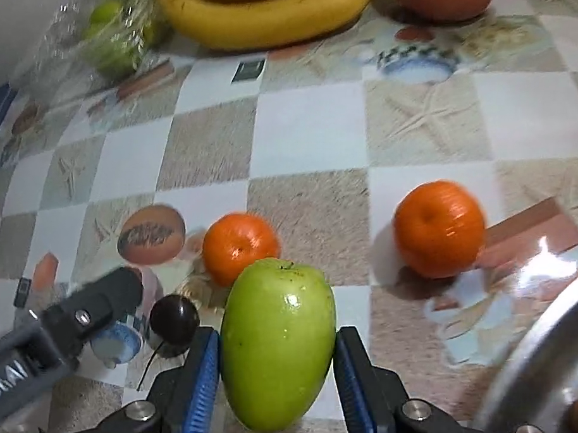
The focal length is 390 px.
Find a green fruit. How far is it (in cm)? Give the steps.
Location: (279, 307)
Edge pixels: (220, 335), (330, 359)
Size in the image = sqrt((330 - 220)**2 + (359 - 335)**2) = 113 px
Real size ~ 3.4 cm
Depth = focal length * real size / size in the image = 390 * 3.4 / 113 = 11.7 cm
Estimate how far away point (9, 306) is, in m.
0.266
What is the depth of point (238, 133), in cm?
23.5
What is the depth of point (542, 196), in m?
0.156
